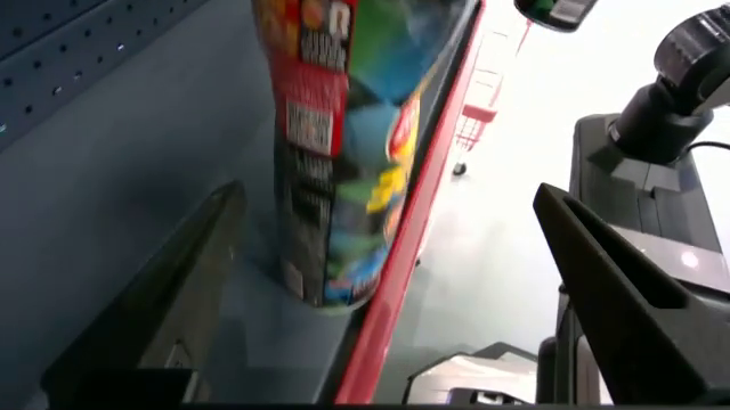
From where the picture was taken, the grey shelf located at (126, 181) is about 27.4 cm away.
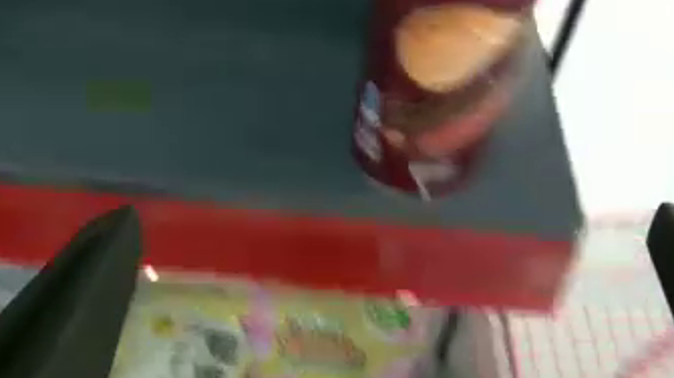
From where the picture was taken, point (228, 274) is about 31.7 cm away.
